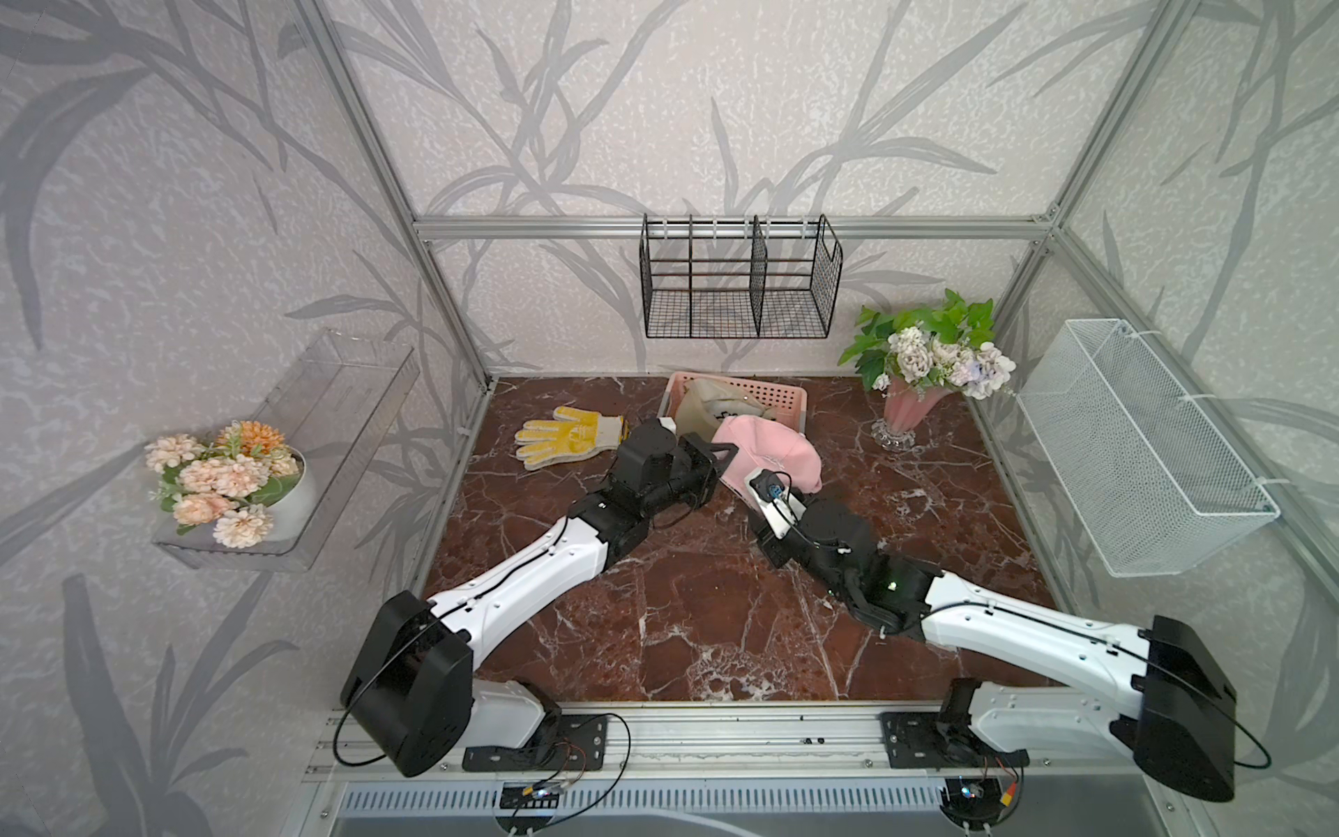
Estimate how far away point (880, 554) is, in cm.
61.1
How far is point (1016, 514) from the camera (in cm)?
101.3
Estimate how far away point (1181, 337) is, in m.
0.737
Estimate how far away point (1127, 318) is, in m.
0.783
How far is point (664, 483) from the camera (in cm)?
63.9
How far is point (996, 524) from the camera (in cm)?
98.7
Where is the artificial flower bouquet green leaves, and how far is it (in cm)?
(916, 349), 85.5 cm
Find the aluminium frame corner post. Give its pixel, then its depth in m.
(1019, 289), 1.057 m
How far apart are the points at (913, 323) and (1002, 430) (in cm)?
46.6
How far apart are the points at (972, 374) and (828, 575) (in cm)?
46.5
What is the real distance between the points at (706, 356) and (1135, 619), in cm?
92.2
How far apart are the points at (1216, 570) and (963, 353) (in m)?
0.437
